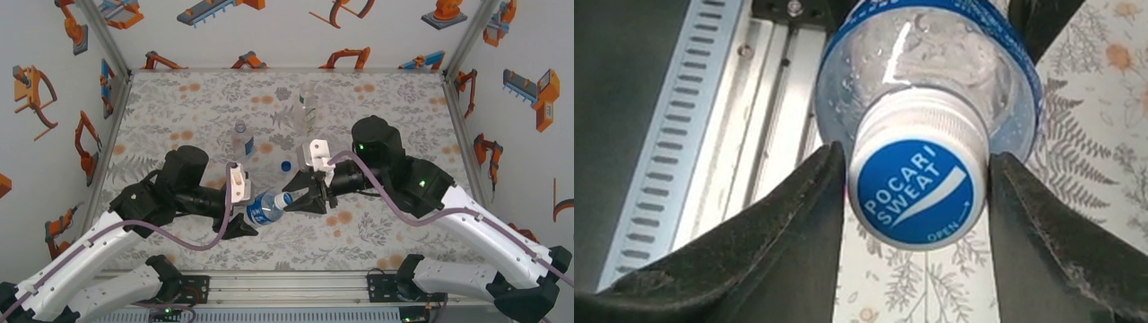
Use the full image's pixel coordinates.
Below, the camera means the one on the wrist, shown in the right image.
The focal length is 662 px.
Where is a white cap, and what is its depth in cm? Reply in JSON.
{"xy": [920, 192], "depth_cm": 13.6}
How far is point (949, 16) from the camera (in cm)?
17.0
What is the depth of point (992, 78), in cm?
16.5
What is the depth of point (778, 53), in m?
0.513
